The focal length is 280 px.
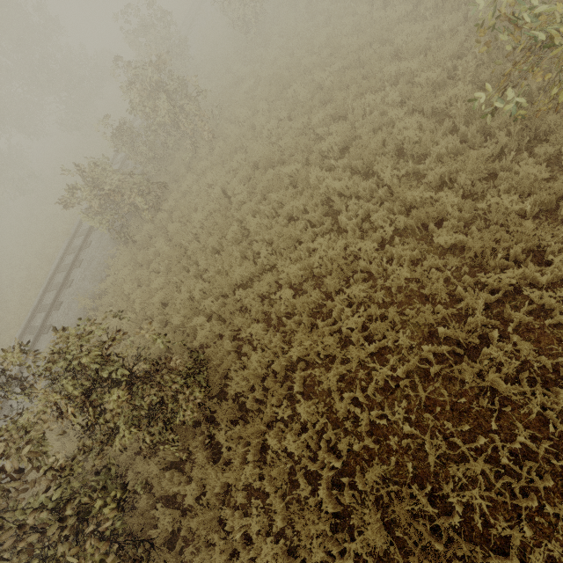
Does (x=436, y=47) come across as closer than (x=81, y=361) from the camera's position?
No

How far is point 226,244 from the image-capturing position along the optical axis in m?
9.02

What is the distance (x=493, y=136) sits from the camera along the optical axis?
6363 mm

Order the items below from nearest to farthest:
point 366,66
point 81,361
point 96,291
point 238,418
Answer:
1. point 81,361
2. point 238,418
3. point 366,66
4. point 96,291

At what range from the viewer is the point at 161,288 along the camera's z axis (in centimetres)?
973

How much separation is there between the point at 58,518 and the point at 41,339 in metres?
10.1

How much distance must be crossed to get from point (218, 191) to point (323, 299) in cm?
611

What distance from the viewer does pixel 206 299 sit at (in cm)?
814

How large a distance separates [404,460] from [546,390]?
241 centimetres

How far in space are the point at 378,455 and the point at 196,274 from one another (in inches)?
280

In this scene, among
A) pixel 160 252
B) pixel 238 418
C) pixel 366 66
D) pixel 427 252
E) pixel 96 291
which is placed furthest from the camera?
pixel 96 291

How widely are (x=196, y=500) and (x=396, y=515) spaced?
425 centimetres

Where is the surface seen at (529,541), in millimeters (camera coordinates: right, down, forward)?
(3172, 3329, 3605)

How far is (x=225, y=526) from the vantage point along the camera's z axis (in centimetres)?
561

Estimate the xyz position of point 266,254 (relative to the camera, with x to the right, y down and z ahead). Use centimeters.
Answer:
(-39, -73, 763)

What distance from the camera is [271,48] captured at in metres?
14.3

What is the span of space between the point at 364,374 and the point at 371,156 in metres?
5.59

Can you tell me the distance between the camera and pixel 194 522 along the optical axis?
5.29 m

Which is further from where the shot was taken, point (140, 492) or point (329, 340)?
point (140, 492)

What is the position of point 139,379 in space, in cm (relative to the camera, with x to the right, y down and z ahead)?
(-266, 184, 527)

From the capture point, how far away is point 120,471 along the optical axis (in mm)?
7379

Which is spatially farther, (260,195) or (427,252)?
(260,195)

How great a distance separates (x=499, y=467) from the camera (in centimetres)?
412
